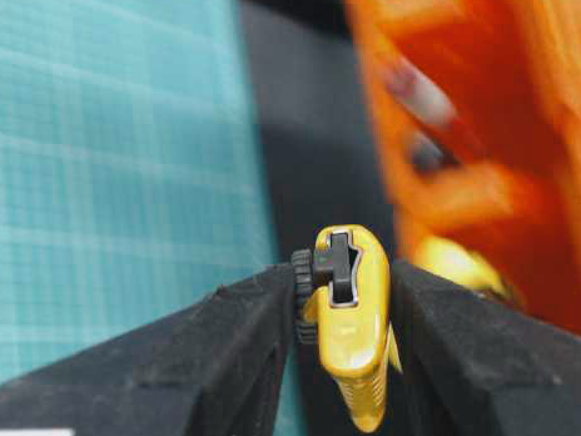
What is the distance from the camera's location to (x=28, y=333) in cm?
40.2

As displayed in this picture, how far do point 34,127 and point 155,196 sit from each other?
3.17 inches

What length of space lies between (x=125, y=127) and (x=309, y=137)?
0.553ft

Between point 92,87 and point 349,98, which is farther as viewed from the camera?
point 349,98

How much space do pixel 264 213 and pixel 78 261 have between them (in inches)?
5.94

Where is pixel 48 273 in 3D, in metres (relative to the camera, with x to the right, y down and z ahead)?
(-0.124, 0.029, 0.421)

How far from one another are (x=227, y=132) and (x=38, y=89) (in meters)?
0.136

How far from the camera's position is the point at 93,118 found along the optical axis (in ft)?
1.555

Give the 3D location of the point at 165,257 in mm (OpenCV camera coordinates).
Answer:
(-73, 23, 479)

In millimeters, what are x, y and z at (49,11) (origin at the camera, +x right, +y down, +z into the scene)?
(-136, -117, 474)

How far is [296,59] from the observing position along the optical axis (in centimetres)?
63.2

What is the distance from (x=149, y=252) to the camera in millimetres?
472

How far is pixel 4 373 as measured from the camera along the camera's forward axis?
38.6 cm

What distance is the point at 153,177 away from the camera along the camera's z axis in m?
0.492

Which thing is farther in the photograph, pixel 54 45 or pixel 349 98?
pixel 349 98

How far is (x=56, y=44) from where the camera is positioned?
1.547ft

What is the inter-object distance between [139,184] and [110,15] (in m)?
0.109

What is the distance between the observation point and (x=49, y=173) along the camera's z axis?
0.441 meters

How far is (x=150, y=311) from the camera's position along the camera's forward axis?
45.9cm

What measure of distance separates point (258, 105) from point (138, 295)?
186mm
